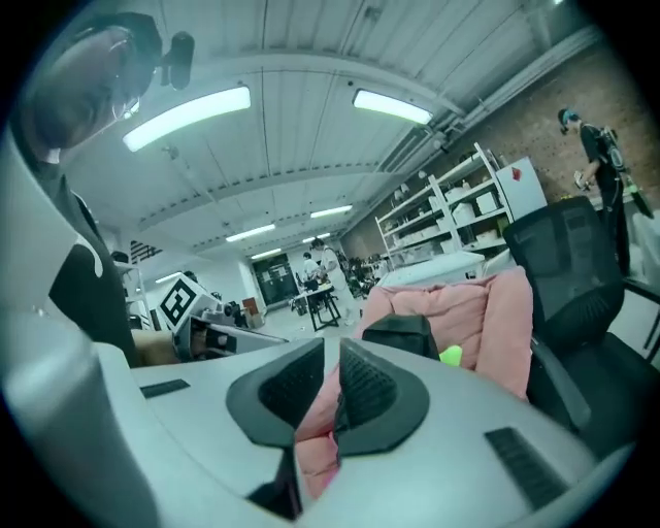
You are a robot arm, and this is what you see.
### Tell me the distance from the viewpoint to the spot at 228,279. [m] Number only.
4.13

### what depth is the spot at 450,242 at
[m] Number only.
2.46

### Guess how far the spot at 218,201 is from the lens. [m] Number only.
2.29

### For the spot at 371,195 and the spot at 357,158, which is farther from the camera?
spot at 371,195

### Which is the closer of the two, the spot at 399,158 or the spot at 212,199?
spot at 212,199

